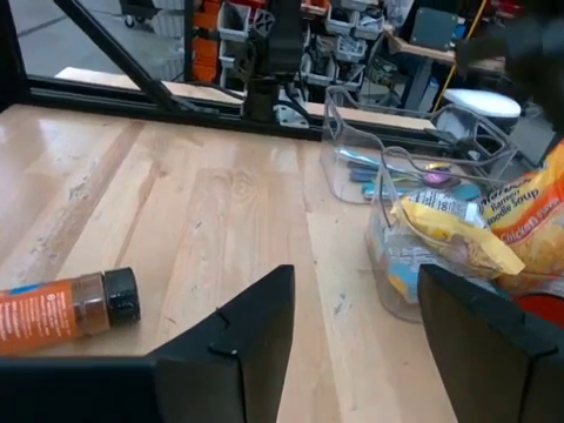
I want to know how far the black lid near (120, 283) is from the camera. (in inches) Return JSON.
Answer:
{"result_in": 11.2}
